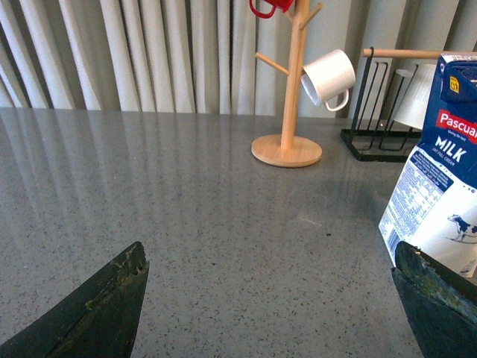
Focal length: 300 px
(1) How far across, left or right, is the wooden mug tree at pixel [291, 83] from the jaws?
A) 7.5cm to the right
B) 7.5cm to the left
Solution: A
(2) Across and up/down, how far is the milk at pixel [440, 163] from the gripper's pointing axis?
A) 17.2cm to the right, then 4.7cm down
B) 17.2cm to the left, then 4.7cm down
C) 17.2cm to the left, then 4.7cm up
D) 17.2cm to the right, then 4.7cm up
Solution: A
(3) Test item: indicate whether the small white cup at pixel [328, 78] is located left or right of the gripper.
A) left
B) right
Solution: B
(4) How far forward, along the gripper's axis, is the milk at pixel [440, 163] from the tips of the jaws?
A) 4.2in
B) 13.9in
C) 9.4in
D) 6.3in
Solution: D
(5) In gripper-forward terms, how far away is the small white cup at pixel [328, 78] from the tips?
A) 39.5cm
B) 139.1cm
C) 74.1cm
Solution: A
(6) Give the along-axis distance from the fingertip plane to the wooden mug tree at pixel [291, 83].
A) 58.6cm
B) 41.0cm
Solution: B
